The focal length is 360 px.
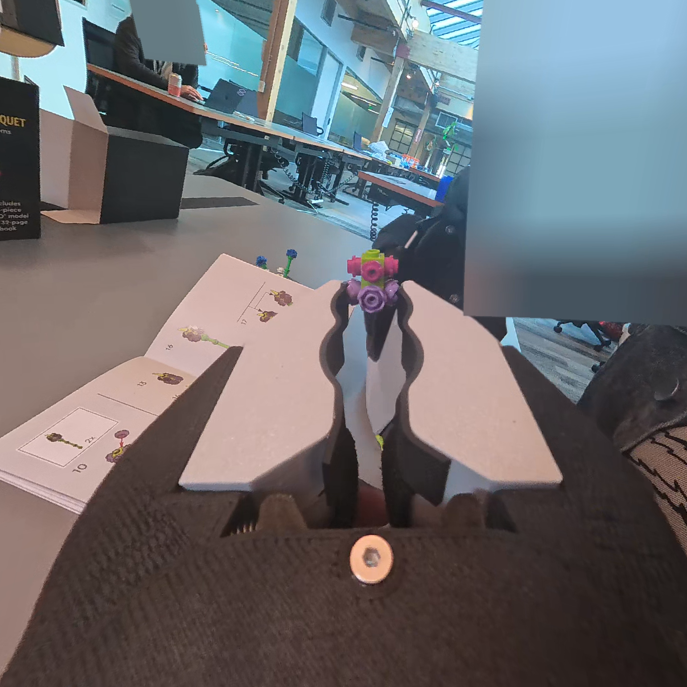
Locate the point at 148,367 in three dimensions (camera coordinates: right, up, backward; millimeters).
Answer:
(-125, -13, -250)

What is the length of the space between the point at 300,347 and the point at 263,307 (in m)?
0.195

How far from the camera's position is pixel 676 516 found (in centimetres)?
18.3

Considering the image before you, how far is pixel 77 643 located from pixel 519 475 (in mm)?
67

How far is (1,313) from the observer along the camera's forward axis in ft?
0.853

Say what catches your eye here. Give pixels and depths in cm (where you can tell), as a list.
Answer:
- open carton (132, 171): 42.7 cm
- open instruction booklet (221, 343)
- grey table (63, 301): 29.1 cm

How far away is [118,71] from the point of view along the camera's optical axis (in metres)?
2.279

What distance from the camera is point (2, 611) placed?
14.0 cm

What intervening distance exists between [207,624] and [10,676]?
2.4cm

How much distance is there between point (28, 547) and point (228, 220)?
52.5 cm

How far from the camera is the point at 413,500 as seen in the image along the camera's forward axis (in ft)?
0.679

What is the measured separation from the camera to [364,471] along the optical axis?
9.16 inches

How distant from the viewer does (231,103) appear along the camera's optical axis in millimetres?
2504

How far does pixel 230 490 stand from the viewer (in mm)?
67

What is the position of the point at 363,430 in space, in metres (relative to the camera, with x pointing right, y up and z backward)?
(0.016, -0.060, -0.264)
